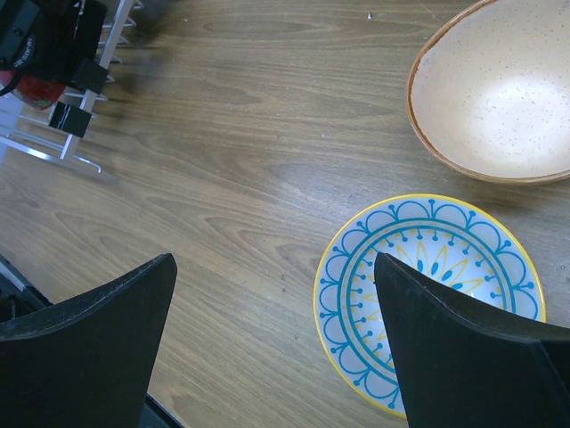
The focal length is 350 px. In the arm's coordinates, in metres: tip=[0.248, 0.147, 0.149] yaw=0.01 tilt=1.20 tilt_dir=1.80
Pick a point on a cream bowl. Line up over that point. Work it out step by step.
Cream bowl: pixel (487, 93)
Where the gripper would land: (353, 280)
Gap right in the image ≈ 0.097 m
Gap up in the image ≈ 0.120 m
Image right, in the arm's axes = (cos(yaw), sin(yaw)) = (cos(0.01), sin(0.01)) = (1.000, 0.010)
Image up, in the arm's axes = (-sin(yaw), cos(yaw)) = (-0.010, 1.000)
Move = gap right × image right + gap up × image up = 0.097 × (1.000, 0.010) + 0.120 × (-0.010, 1.000) = (0.096, 0.121) m
Target = tip + move = (0.248, 0.147) + (0.096, 0.121) = (0.344, 0.268) m
Distance to move = √(0.096² + 0.121²) = 0.154 m
Lined up before moving (within 0.02 m)? 0.154 ≥ 0.02, so no
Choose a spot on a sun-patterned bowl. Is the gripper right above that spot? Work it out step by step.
Sun-patterned bowl: pixel (443, 236)
Where the gripper would land: (353, 280)
Gap right in the image ≈ 0.059 m
Gap up in the image ≈ 0.024 m
Image right, in the arm's axes = (cos(yaw), sin(yaw)) = (cos(0.01), sin(0.01)) = (1.000, 0.010)
Image up, in the arm's axes = (-sin(yaw), cos(yaw)) = (-0.010, 1.000)
Move = gap right × image right + gap up × image up = 0.059 × (1.000, 0.010) + 0.024 × (-0.010, 1.000) = (0.059, 0.025) m
Target = tip + move = (0.248, 0.147) + (0.059, 0.025) = (0.307, 0.172) m
Distance to move = √(0.059² + 0.025²) = 0.064 m
Lined up (within 0.02 m)? 0.064 ≥ 0.02, so no
